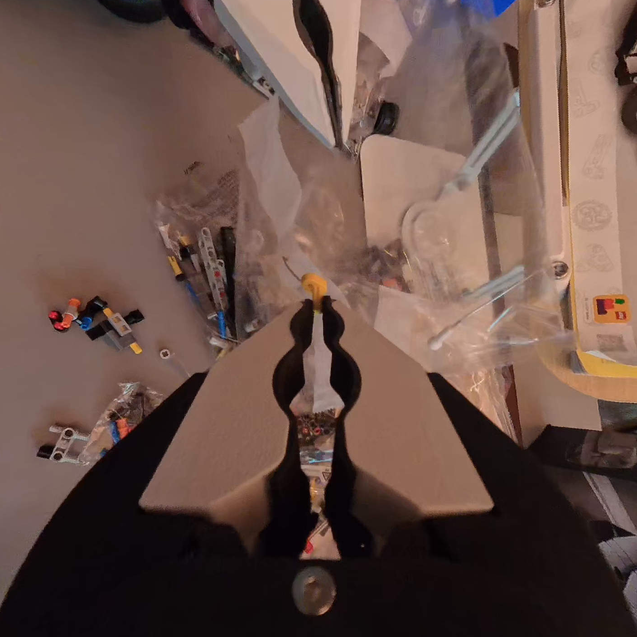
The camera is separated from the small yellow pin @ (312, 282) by 15 centimetres.
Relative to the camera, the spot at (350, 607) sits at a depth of 5 centimetres.
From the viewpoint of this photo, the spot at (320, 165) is 38 centimetres away.
